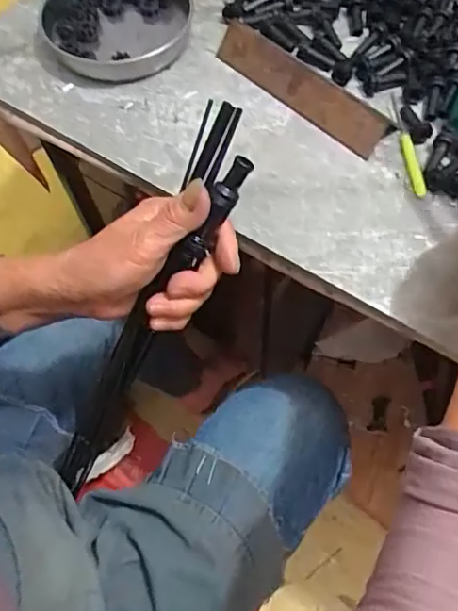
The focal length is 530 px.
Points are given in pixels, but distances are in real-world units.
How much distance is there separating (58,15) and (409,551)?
1.804ft

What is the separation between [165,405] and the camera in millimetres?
1099

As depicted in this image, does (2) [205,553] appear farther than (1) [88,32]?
No

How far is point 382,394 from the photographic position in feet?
3.77

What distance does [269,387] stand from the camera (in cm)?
55.2

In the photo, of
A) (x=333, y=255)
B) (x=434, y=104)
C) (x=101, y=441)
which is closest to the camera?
(x=333, y=255)

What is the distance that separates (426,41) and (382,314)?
0.29 metres

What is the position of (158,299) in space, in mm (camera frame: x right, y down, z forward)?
(-48, -4, 363)

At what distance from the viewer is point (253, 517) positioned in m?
0.46

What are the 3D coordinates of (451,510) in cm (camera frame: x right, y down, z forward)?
(9.7, 8.9, 22.9)

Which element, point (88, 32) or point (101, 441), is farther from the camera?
point (101, 441)

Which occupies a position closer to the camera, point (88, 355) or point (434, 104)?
point (434, 104)

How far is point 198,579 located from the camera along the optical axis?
0.43 meters

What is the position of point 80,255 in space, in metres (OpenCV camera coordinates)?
(-0.097, -0.033, 0.352)

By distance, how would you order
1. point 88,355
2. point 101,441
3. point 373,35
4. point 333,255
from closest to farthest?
point 333,255 < point 373,35 < point 88,355 < point 101,441

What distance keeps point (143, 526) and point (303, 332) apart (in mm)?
556

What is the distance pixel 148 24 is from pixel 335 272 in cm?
35.5

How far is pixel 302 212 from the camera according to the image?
429 mm

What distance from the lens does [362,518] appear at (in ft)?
3.33

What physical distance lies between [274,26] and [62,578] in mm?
514

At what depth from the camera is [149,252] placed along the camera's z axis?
0.34 m

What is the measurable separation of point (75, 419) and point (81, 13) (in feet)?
1.38

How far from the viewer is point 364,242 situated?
1.353 feet
